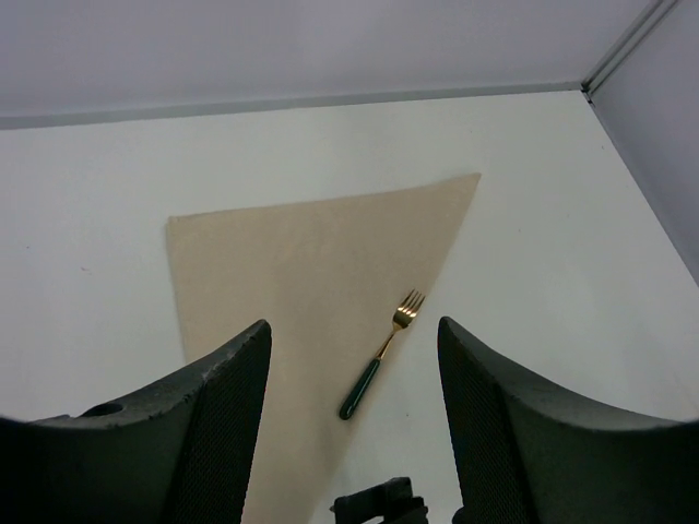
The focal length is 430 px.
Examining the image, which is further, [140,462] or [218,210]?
[218,210]

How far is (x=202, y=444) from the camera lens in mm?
82

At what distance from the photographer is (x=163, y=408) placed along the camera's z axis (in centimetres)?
6.8

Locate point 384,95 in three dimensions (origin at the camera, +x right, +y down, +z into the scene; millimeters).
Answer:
(51, -295, 746)

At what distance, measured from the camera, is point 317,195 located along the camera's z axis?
0.64 metres

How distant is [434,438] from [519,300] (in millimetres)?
241

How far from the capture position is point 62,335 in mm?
490

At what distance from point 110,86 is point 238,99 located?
0.581ft

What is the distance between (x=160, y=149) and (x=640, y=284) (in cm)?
77.8

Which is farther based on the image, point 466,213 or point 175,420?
point 466,213

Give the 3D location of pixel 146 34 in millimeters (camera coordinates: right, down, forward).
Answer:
(-263, -290, 533)

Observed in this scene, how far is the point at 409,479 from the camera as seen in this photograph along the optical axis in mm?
388

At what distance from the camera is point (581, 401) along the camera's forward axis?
77 mm

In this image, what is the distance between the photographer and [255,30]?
1.872ft

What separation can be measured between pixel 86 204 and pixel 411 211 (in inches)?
17.72

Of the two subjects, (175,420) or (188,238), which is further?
(188,238)

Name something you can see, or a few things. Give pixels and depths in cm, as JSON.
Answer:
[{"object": "fork", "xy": [379, 359], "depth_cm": 55.1}, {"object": "napkin", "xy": [306, 262], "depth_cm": 58.8}]

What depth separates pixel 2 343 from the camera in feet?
1.55
